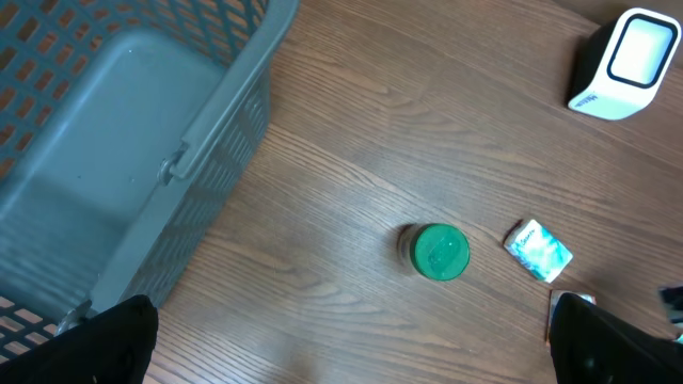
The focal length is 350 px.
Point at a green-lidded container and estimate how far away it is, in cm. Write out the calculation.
Position in the image: (432, 243)
Opposite edges: (433, 224), (433, 278)
Apparent span = 278 - 224 = 54 px
Actual span: about 6.2 cm
Depth = focal length * actual span / apparent span = 350 * 6.2 / 54 = 40.2 cm
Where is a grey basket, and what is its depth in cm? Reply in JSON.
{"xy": [136, 100], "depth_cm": 46.6}
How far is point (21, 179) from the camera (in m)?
0.438
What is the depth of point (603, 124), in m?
0.521
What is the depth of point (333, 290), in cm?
46.4
